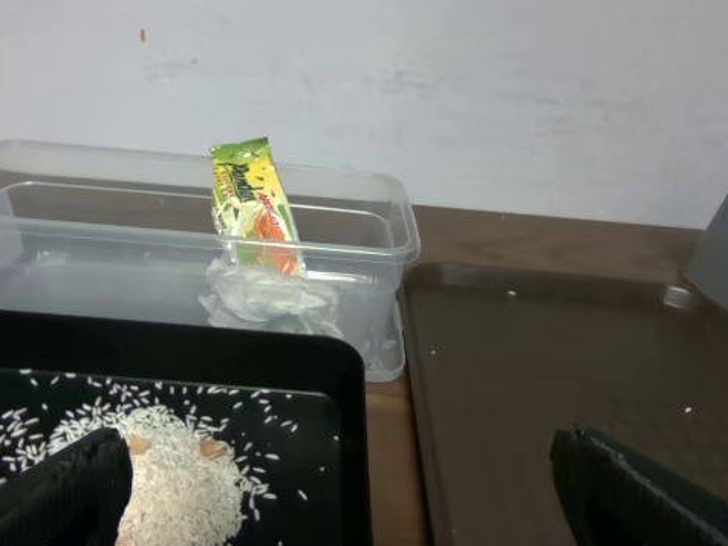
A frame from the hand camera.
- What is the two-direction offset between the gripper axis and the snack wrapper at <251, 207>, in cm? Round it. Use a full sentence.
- Aligning the claw with the snack wrapper at <251, 207> in the tool frame takes 6 centimetres to the left and 4 centimetres down.
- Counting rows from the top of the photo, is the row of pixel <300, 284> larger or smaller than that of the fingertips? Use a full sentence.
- The row number is smaller for pixel <300, 284>.
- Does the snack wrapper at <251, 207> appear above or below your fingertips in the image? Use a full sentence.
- The snack wrapper at <251, 207> appears above the fingertips in the image.
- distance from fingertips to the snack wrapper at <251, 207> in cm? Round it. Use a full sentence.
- The snack wrapper at <251, 207> lies roughly 28 centimetres from the fingertips.
